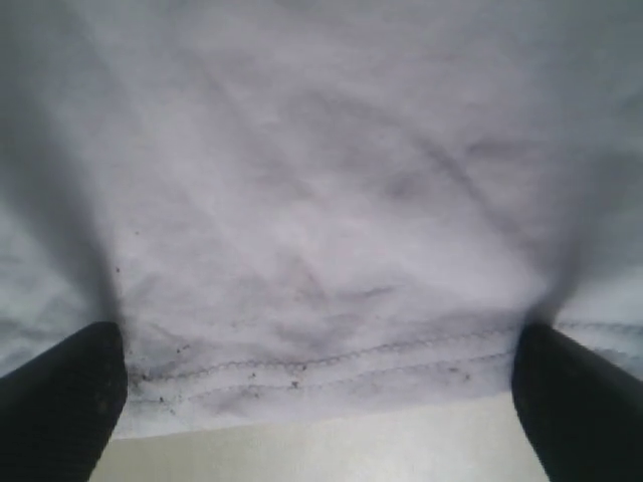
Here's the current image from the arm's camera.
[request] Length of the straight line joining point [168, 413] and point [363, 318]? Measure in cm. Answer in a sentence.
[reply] The distance of point [168, 413] from point [363, 318] is about 6.1 centimetres.
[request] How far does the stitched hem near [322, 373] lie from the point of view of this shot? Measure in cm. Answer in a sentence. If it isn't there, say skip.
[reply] The range from the camera to the stitched hem near [322, 373] is 12.8 centimetres.
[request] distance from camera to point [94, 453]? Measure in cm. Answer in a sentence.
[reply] The distance between the lens and point [94, 453] is 10.5 centimetres.
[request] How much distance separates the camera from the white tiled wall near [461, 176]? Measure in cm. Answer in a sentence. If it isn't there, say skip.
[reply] skip
